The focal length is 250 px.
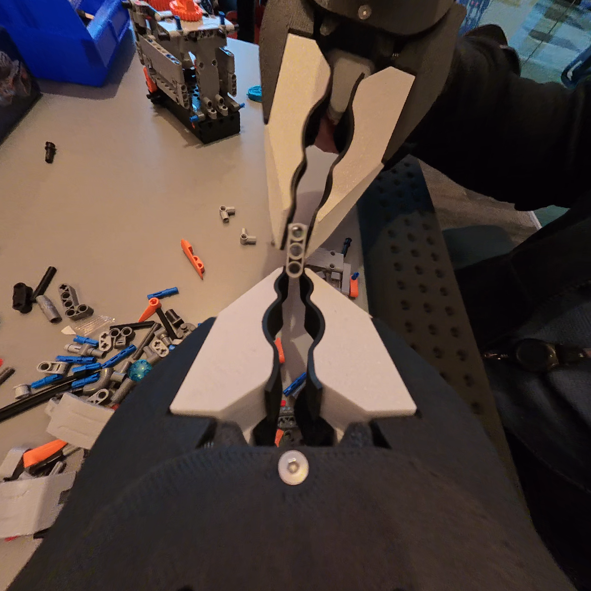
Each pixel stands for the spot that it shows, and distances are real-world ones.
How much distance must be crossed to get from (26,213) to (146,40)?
0.696 feet

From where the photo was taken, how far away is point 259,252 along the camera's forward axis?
25.4cm

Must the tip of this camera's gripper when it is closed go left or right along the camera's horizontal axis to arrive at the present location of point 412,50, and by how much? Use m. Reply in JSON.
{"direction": "right", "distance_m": 0.056}

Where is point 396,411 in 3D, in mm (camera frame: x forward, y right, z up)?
(63, 26, -29)

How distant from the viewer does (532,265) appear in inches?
9.30

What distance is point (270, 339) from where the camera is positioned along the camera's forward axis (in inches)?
3.44

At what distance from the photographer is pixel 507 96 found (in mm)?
234

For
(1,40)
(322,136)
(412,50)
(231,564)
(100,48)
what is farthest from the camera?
(100,48)

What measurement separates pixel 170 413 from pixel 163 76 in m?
0.358

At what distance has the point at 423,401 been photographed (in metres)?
0.065

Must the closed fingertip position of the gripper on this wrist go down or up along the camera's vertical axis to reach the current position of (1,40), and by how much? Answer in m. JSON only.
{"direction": "up", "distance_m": 0.236}

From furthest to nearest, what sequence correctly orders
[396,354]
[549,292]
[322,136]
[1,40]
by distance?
[1,40] → [549,292] → [322,136] → [396,354]

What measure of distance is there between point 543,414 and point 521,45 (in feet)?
15.102

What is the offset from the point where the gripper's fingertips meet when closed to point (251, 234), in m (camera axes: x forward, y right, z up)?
(0.110, -0.047, 0.049)

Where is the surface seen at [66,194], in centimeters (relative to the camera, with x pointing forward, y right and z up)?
(24.2, -22.3, 9.8)

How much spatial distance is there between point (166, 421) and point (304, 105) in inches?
5.76

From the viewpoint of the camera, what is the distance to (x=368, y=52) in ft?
0.420

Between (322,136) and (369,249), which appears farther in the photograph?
(369,249)

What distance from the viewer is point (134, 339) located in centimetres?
19.6

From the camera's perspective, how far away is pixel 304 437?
0.598 feet

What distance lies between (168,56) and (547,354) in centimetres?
45.7

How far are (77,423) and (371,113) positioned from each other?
0.244m

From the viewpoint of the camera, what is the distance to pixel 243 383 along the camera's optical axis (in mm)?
70

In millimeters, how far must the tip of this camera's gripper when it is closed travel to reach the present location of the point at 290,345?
88

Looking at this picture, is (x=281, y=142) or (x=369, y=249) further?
(x=369, y=249)

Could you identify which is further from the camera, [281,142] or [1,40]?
[1,40]

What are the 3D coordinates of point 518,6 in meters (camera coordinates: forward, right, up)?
(2.711, 2.438, 3.159)
